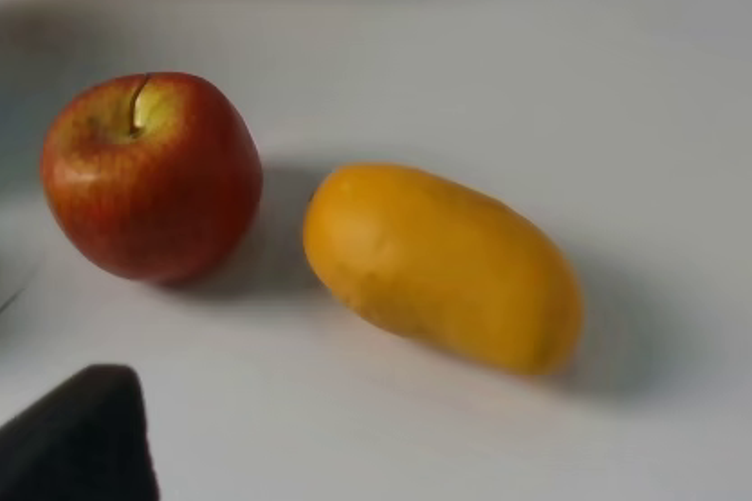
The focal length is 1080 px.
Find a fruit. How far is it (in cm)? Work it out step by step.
Pixel: (150, 164)
Endpoints: (119, 77), (186, 279)
Span in the image = √((186 − 119)² + (279 − 77)²) = 213 px
True span ≈ 8.2 cm
Depth = focal length × true span ÷ span in the image = 1080 × 8.2 ÷ 213 = 41.6 cm
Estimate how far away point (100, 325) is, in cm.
43.4
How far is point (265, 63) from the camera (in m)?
0.532
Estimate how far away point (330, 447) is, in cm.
39.6
